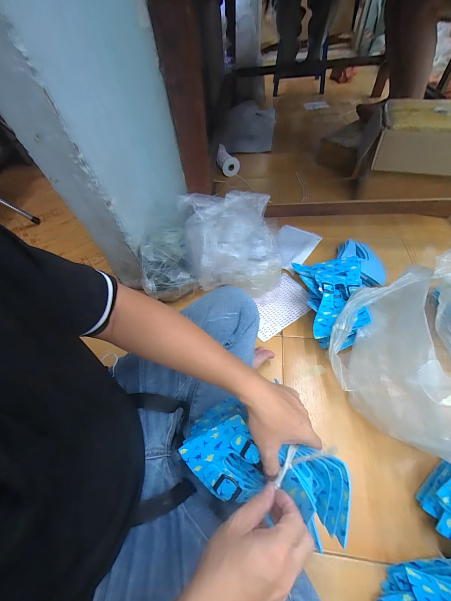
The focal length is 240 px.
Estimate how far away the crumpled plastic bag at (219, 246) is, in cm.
66.2
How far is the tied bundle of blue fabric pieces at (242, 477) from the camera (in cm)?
34.1
